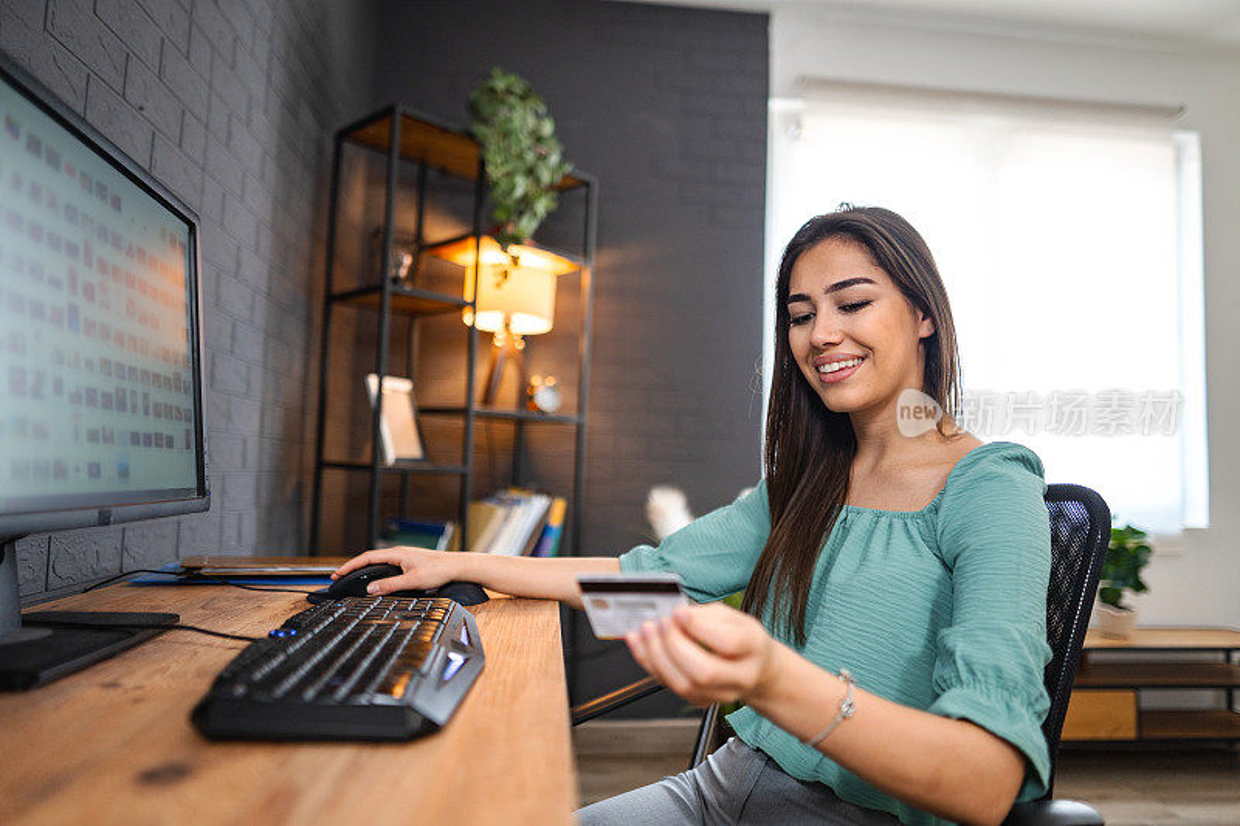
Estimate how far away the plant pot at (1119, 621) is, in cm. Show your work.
Edge pixels: (1096, 617), (1136, 617)
Physical span ≈ 14.7 cm
Span in pixels = 1136 - 1096 = 40 px
Focal length ≈ 790 px
Depth = focal length × physical span / span in pixels = 790 × 14.7 / 40 = 290.3 cm
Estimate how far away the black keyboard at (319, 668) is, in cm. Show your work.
Edge pixels: (219, 672), (482, 672)
Physical span ≈ 18.2 cm
Span in pixels = 482 - 219 = 263 px
Depth = focal length × physical span / span in pixels = 790 × 18.2 / 263 = 54.7 cm
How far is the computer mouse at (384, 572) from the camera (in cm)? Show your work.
Edge pixels: (308, 594), (489, 598)
Physical span ≈ 24.3 cm
Span in pixels = √((489 - 308)² + (598 - 594)²) = 181 px
Depth = focal length × physical span / span in pixels = 790 × 24.3 / 181 = 106.1 cm
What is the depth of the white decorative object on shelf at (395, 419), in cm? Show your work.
Edge pixels: (376, 373), (392, 465)
Physical span ≈ 28.1 cm
Span in pixels = √((392 - 376)² + (465 - 373)²) = 93 px
Depth = focal length × physical span / span in pixels = 790 × 28.1 / 93 = 238.7 cm
